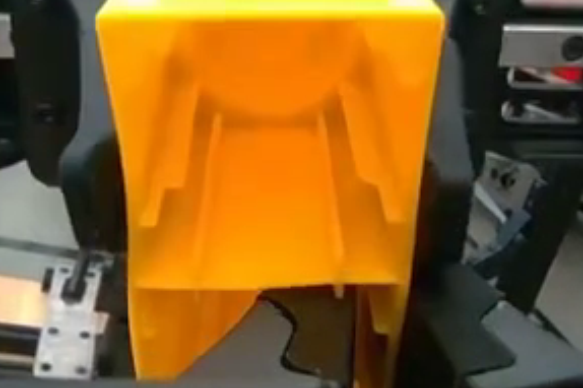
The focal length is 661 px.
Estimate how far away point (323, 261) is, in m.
0.075
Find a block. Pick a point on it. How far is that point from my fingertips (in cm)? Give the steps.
Where the fingertips would meet: at (356, 257), depth ≈ 11.0 cm
Block: at (264, 136), depth ≈ 7.3 cm
Forward = object depth - fingertip depth = 7.3 - 11.0 = -3.7 cm
Right of the fingertips ≈ -1.4 cm
Down from the fingertips ≈ -2.0 cm
Straight-line distance = √(forward² + right² + down²) = √((-3.7)² + (-1.4)² + (-2.0)²) = 4.4 cm
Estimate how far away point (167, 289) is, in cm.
7.8
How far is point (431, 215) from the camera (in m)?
0.078
